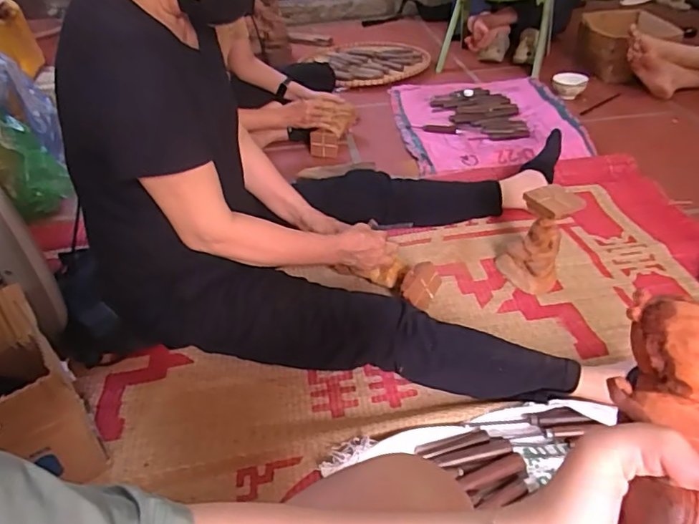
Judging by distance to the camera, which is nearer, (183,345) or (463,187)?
(183,345)

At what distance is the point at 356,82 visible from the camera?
72.74 inches

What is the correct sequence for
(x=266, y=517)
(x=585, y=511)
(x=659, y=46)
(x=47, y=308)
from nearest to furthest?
(x=585, y=511)
(x=266, y=517)
(x=47, y=308)
(x=659, y=46)

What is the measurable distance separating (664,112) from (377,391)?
139.1 centimetres

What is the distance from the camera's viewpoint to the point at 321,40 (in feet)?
7.30

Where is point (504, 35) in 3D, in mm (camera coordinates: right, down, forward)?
(596, -871, 2033)

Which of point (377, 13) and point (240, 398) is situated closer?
point (240, 398)

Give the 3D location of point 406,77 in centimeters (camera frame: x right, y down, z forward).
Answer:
(20.6, -66.8, 191.7)

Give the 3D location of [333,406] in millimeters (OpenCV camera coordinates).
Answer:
(-25, 223, 816)

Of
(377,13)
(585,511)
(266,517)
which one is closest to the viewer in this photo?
(585,511)

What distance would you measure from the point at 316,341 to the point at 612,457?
1.984 feet

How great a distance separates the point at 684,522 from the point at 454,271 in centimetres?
84.7

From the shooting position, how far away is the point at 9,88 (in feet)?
3.95

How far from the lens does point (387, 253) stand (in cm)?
94.6

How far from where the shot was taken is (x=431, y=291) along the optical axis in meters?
0.97

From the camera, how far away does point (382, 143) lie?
5.064 ft

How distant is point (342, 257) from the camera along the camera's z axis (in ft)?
2.98

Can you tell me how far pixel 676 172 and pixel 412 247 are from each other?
2.717 feet

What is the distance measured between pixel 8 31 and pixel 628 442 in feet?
6.22

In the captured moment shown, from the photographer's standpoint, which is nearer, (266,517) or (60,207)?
(266,517)

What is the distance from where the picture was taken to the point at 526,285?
1.01 metres

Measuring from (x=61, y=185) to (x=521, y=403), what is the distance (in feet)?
3.61

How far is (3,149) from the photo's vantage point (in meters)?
1.14
